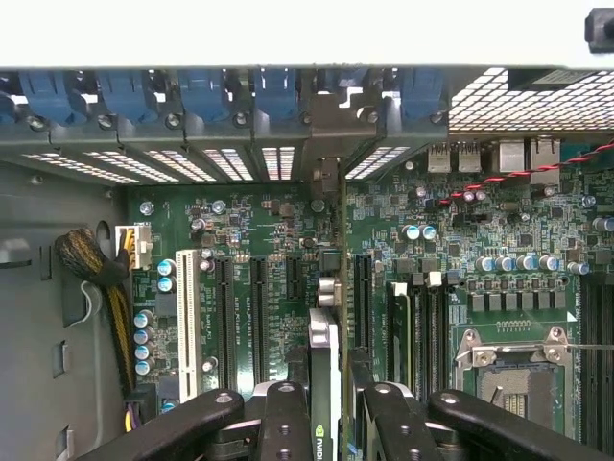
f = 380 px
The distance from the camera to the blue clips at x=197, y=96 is 4.1in.
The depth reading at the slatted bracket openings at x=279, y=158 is 6.0in.
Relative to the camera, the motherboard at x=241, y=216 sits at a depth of 8.9in.
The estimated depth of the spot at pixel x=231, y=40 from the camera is 2.9in.
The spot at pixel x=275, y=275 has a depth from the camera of 9.0in.
